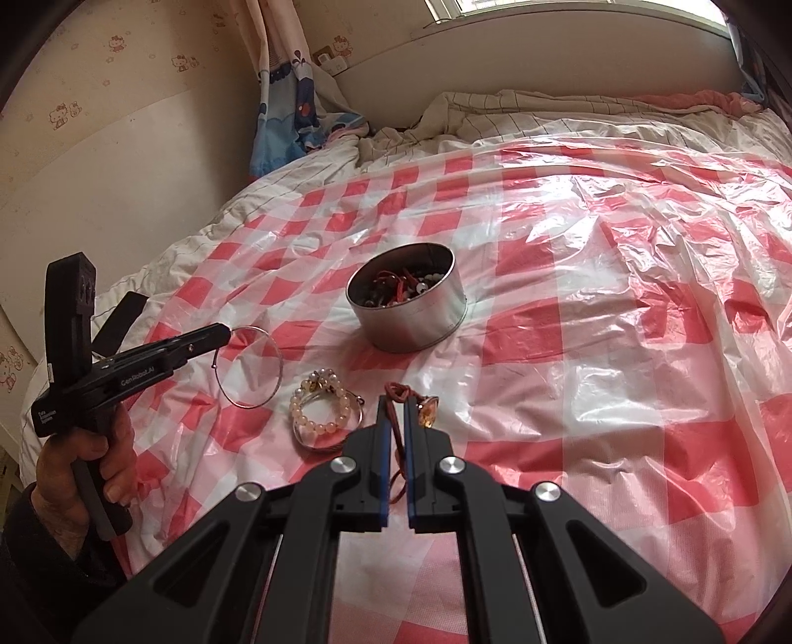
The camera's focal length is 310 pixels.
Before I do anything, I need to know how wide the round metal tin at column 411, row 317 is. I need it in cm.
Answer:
It measures about 8.8 centimeters.
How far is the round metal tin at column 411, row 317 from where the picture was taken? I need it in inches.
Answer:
Approximately 8.9 inches.
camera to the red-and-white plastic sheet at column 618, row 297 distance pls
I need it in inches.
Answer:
6.5 inches from the camera.
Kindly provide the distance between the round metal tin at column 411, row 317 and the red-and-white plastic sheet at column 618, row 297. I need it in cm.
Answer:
15.3 centimeters or so.
